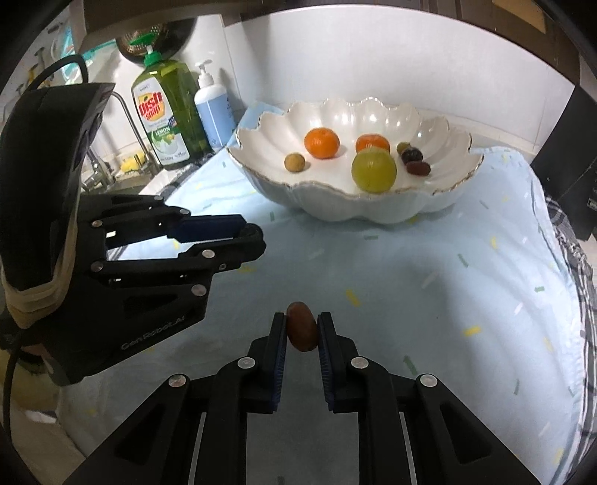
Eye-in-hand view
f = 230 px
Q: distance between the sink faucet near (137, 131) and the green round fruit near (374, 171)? Somewhere around 488 millimetres.
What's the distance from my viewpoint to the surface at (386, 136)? Roughly 298 millimetres.
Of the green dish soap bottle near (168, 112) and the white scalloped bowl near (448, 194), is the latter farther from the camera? Nope
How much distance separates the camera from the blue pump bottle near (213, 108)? 317 millimetres, roughly.
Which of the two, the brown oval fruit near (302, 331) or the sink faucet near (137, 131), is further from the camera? The sink faucet is farther.
